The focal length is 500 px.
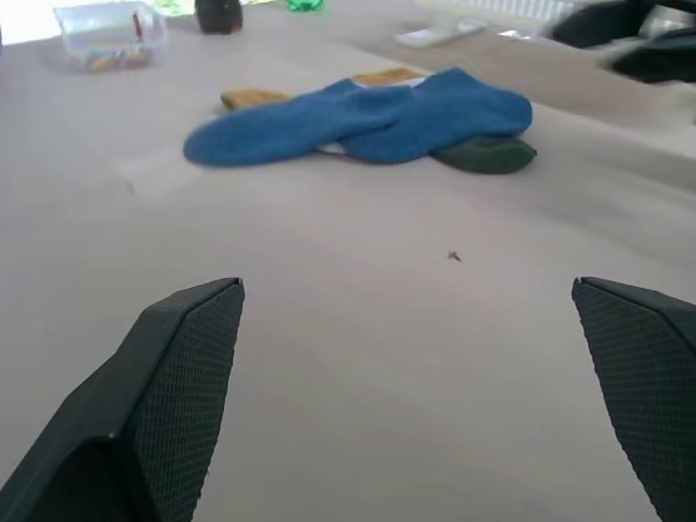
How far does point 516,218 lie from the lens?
0.30 metres

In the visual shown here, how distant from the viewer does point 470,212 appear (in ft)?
1.01

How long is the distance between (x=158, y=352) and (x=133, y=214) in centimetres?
25.0

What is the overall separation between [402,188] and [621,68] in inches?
5.94

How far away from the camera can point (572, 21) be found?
319 mm

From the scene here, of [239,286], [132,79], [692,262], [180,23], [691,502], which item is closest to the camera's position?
[691,502]

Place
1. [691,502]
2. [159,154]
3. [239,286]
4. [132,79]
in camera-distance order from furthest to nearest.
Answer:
[132,79] → [159,154] → [239,286] → [691,502]

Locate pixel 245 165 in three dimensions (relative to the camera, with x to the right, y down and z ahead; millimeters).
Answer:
(-71, -67, 348)

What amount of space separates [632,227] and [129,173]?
32.4cm

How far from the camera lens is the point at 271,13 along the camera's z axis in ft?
2.31

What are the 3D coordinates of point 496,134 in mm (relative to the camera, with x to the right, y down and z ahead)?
(117, -100, 385)

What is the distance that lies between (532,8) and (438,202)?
0.26 metres

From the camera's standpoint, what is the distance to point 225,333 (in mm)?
94

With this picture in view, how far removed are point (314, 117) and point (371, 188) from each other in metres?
0.08

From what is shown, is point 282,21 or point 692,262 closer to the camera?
point 692,262

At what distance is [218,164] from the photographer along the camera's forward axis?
348 millimetres

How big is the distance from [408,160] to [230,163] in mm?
127

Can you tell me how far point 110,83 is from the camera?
18.33 inches

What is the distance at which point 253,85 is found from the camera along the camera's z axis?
0.47 meters

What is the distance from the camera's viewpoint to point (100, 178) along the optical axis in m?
0.33

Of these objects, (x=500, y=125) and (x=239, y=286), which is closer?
(x=239, y=286)

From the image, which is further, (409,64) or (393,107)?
(409,64)

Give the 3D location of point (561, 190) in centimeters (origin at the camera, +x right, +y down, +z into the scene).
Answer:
(14.5, -4.8, 33.0)
